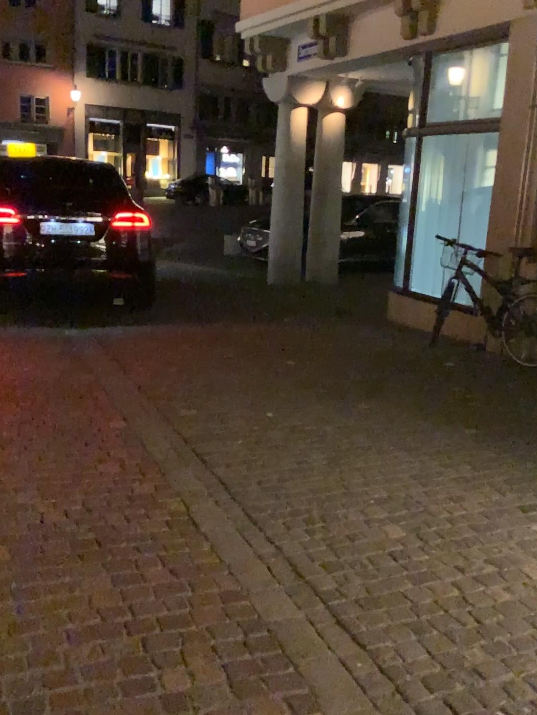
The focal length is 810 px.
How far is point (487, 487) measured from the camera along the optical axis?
3966 millimetres

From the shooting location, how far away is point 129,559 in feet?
10.2

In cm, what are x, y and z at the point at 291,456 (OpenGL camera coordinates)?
(12, -54, -442)

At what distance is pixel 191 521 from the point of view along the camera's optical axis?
3518 millimetres

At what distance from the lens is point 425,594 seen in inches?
115

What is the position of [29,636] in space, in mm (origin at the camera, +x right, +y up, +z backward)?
(-742, -871, -2545)

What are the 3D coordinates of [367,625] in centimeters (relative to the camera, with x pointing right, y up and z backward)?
(34, -90, -272)

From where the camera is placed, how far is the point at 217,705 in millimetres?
2265

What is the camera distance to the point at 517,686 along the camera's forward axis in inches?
93.8

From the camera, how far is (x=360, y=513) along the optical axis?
12.0 ft

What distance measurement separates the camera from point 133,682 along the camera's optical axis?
2341 millimetres

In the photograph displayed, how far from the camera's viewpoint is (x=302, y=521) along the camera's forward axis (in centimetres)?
356
